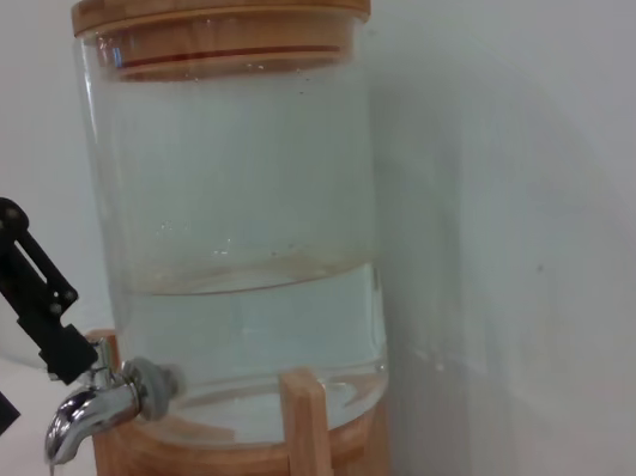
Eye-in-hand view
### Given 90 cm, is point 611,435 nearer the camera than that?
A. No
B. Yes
B. Yes

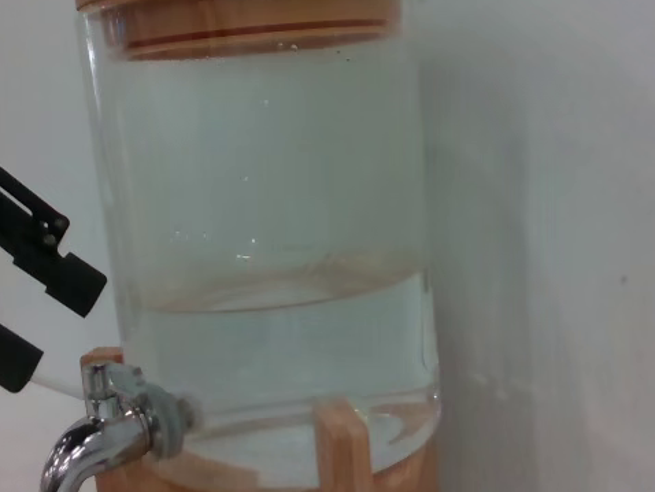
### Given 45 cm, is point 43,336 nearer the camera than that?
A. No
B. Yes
A. No

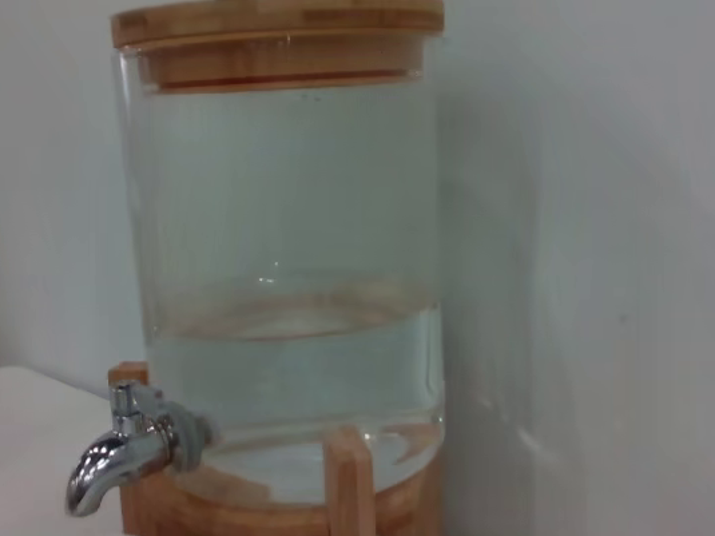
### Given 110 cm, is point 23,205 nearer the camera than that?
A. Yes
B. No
A. Yes

